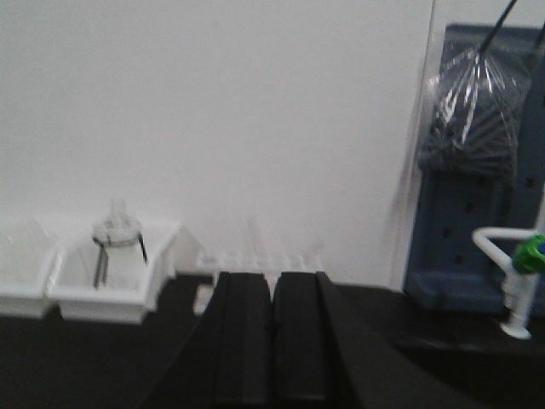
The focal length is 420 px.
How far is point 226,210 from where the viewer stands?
88.6 cm

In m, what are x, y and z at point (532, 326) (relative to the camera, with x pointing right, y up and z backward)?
(0.444, -0.234, -0.728)

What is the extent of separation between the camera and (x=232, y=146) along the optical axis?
847mm

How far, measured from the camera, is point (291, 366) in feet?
0.272

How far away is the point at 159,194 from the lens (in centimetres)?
87.5

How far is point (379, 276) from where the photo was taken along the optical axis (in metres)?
0.938

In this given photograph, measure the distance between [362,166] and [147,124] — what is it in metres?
0.435

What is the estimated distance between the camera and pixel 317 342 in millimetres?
90

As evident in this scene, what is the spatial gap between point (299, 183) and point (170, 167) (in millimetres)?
264

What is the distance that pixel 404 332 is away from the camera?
0.748 m

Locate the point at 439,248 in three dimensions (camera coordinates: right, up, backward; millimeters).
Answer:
(342, -120, -868)

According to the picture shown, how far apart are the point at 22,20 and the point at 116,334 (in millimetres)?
587

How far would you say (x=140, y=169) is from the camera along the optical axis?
85.9 cm

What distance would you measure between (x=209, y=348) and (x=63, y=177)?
0.879m

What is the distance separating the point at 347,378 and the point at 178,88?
0.798 meters

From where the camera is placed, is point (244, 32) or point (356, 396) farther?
point (244, 32)

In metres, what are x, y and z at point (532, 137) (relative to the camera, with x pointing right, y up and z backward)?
(0.467, 0.093, -0.766)

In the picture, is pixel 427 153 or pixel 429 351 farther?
pixel 427 153

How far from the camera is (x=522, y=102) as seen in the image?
0.726 m

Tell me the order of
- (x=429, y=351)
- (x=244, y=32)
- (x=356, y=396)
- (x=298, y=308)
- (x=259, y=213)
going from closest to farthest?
(x=356, y=396) < (x=298, y=308) < (x=429, y=351) < (x=244, y=32) < (x=259, y=213)

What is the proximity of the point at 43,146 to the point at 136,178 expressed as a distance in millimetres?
187

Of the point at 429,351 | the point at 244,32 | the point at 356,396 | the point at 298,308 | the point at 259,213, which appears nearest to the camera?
the point at 356,396
